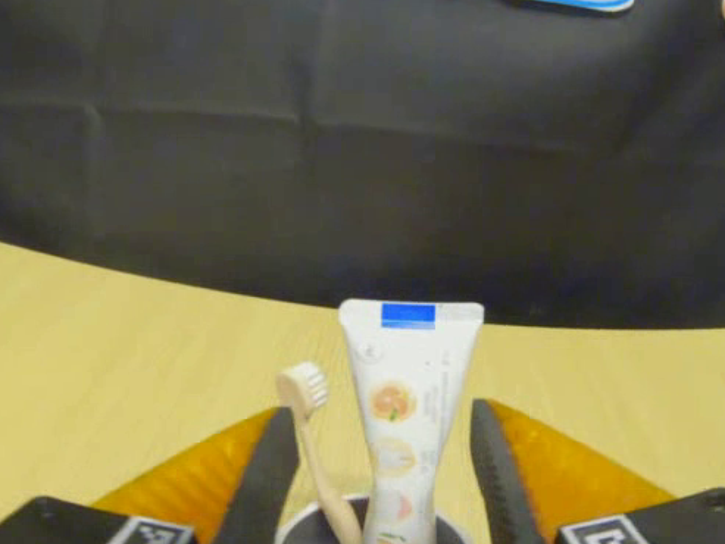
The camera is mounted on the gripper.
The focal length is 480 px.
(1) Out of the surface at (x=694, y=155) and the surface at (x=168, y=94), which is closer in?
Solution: the surface at (x=694, y=155)
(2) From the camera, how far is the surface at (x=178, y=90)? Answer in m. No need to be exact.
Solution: 0.56 m
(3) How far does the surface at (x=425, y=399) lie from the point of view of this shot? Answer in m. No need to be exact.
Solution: 0.16 m
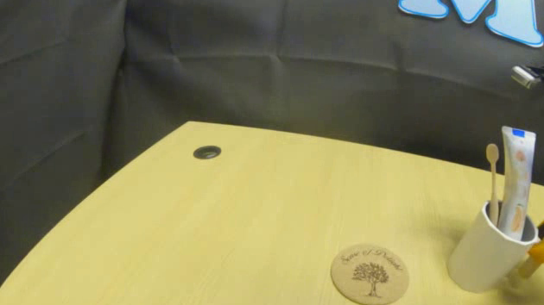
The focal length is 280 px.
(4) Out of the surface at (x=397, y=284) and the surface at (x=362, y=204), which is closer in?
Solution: the surface at (x=397, y=284)
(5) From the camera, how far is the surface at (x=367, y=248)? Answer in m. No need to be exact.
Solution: 0.35 m
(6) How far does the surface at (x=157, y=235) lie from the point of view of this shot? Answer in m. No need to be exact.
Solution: 0.37 m
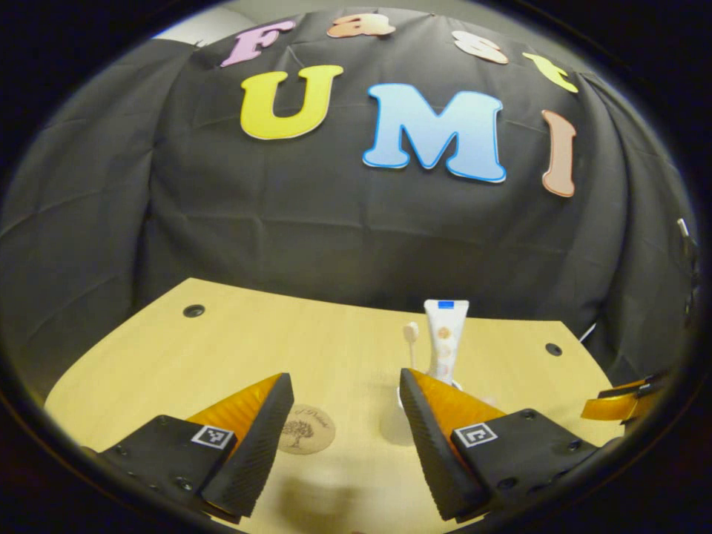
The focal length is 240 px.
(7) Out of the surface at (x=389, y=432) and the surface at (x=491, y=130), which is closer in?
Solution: the surface at (x=389, y=432)
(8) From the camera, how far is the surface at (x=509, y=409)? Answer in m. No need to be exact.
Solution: 0.29 m
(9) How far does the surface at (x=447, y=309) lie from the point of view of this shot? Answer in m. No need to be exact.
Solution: 0.25 m
